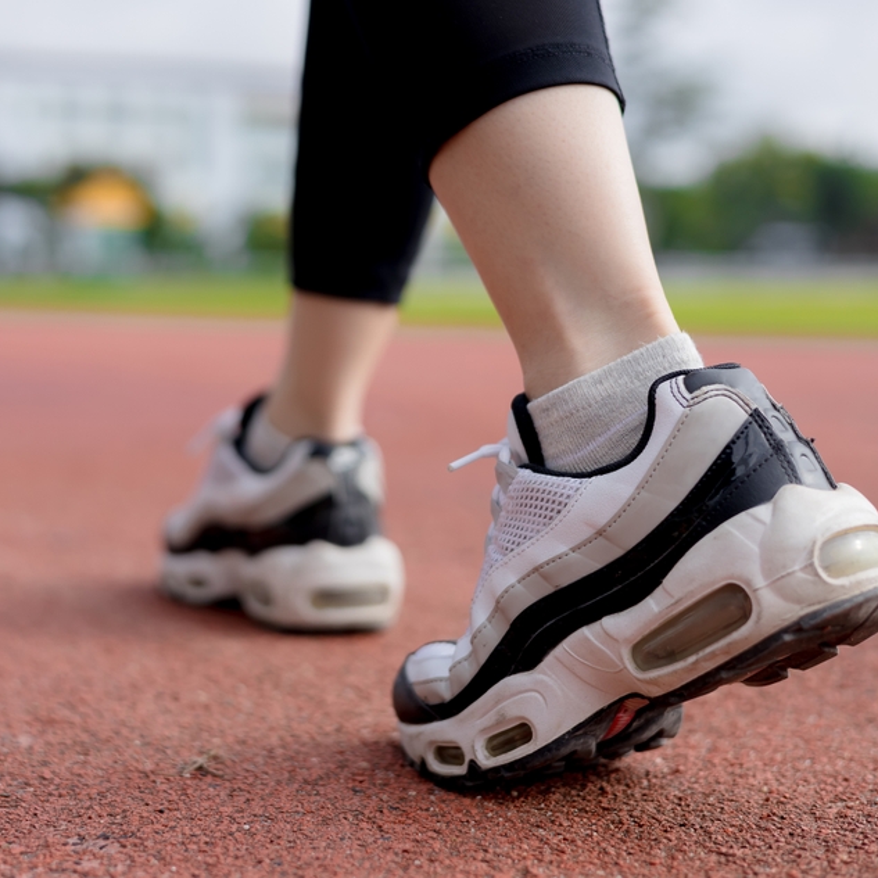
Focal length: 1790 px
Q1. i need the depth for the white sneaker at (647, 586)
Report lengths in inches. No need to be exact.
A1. 33 in

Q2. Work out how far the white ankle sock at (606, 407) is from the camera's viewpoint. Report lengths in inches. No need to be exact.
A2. 34 in

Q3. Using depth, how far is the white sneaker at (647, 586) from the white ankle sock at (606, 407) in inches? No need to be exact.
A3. 3 in

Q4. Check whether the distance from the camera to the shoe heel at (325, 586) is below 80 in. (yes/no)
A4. Yes

